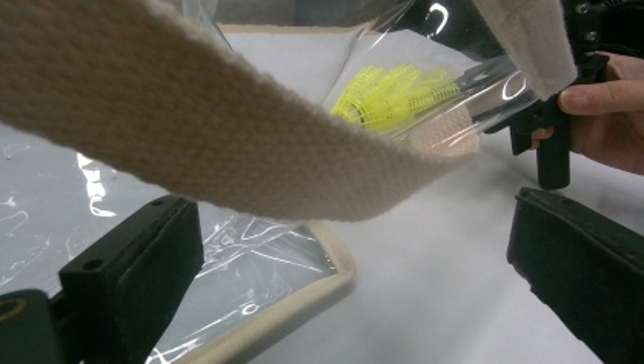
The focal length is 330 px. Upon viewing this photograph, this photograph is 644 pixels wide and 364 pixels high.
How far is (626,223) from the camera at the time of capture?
0.290 meters

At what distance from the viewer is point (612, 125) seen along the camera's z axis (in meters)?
0.254

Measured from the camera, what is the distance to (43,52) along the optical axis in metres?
0.033

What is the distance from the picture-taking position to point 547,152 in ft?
0.912

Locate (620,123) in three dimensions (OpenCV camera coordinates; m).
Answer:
(0.224, -0.044, 0.249)

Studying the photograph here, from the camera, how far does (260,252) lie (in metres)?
0.177

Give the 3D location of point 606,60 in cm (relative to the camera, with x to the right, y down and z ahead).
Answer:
(20.1, -8.6, 23.4)

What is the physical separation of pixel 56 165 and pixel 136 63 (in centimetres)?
21.0

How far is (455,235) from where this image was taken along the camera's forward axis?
0.741 ft

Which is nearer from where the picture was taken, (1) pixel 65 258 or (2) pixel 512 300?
(1) pixel 65 258

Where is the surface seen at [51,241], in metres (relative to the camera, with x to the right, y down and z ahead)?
(-0.129, 0.029, 0.158)

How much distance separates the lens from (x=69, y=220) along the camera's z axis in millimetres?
169

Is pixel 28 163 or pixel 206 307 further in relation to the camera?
pixel 28 163

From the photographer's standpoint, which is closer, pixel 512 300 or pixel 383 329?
pixel 383 329

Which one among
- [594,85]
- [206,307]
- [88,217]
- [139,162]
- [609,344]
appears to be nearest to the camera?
[139,162]

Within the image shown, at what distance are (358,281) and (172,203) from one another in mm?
125

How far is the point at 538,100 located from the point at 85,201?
30.6cm

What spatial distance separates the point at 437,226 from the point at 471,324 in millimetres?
70

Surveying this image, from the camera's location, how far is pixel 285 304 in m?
0.150

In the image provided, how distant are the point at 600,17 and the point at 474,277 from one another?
205mm

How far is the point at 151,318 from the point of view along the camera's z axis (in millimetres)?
67

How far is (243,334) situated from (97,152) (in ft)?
0.378

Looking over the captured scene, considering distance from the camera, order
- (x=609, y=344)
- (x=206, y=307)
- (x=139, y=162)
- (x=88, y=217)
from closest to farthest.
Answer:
(x=139, y=162) < (x=609, y=344) < (x=206, y=307) < (x=88, y=217)
